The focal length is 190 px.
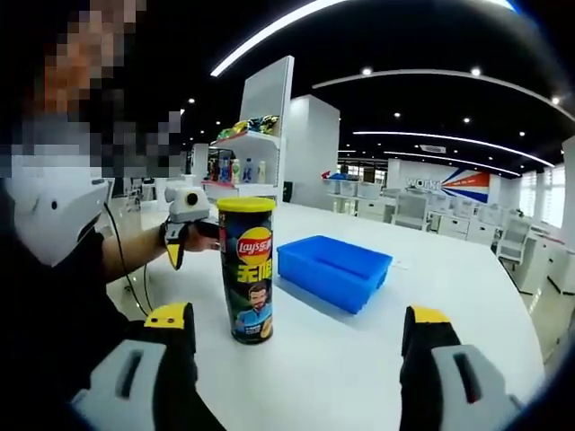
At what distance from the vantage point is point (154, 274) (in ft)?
1.201

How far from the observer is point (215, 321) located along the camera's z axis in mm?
268

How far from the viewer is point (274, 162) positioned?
1.425m

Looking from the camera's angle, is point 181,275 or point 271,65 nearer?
point 181,275

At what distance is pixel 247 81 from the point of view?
165.8cm

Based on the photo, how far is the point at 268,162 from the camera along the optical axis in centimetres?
145.7

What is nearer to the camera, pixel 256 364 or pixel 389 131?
pixel 256 364

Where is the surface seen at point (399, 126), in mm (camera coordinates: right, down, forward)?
(2851, -2511, 4289)

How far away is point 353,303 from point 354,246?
7.34 inches

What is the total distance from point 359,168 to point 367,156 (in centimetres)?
47.9

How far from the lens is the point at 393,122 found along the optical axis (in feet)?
13.719

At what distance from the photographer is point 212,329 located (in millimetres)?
249

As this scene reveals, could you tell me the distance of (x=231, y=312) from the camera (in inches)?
8.53

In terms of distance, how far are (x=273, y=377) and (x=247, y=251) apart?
0.173 meters

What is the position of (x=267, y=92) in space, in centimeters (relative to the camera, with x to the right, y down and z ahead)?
(-26.6, -112.3, 143.3)

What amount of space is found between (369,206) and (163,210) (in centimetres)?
240.6
